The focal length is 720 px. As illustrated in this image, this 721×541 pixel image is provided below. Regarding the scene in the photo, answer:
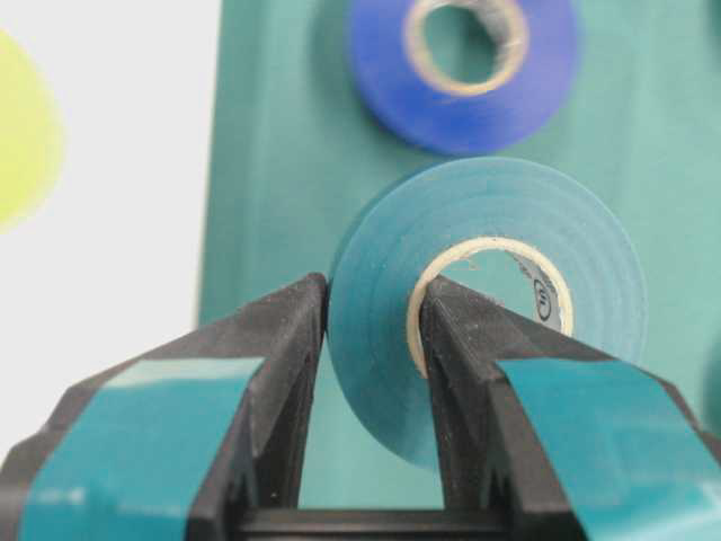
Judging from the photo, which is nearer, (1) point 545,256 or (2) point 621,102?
(1) point 545,256

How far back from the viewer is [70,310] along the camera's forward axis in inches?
9.24

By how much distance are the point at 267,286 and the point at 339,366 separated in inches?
3.89

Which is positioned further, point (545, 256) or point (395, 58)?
point (395, 58)

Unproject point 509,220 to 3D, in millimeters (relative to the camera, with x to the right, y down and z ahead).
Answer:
(33, -9, 147)

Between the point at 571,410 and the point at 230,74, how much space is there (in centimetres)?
18.7

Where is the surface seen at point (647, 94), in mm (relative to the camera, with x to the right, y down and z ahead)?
(105, -60, 251)

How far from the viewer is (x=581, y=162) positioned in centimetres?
25.0

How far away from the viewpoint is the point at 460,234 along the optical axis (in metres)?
0.147

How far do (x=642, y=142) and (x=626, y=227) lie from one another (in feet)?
0.099

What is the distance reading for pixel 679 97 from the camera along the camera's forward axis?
0.253 m

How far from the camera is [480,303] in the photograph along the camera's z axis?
0.419 ft

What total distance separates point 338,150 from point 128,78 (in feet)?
0.237

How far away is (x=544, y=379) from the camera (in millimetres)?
89

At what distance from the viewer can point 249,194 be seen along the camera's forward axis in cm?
24.0

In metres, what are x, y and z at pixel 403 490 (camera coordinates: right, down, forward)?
(0.019, 0.078, 0.247)

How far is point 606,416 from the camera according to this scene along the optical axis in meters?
0.079

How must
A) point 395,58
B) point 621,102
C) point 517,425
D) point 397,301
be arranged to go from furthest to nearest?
point 621,102 → point 395,58 → point 397,301 → point 517,425

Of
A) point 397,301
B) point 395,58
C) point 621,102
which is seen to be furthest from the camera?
point 621,102

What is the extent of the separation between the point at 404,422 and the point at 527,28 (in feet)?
0.466

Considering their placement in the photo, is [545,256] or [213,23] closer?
[545,256]

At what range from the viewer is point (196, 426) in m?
0.083

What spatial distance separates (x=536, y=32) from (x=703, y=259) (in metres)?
0.102
